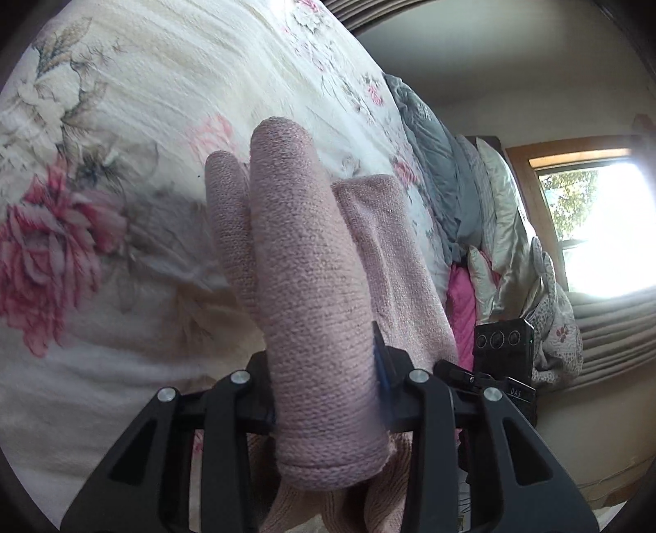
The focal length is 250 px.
- closer one? the spot at pixel (223,225) / the spot at pixel (367,136)
Tell me briefly.
- Going with the spot at pixel (223,225).
- need distance the spot at pixel (223,225) to the pink knit garment at (320,287)
Answer in millimeters. Tell me briefly.
- Looks like 60 mm.
- Is the pink knit garment at (320,287) or the spot at pixel (208,134) the nearer one? Answer in a sentence.
- The pink knit garment at (320,287) is closer.
- The floral bedspread at (123,172) is how far from the camera (millimeters)? Answer in a sentence.
- It's roughly 118 mm from the lens.
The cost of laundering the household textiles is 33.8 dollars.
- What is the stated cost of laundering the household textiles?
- The stated cost is 33.8 dollars.
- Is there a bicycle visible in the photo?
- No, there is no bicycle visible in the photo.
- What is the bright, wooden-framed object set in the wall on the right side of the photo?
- It is a window.
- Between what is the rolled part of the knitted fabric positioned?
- Between the black gripper jaws
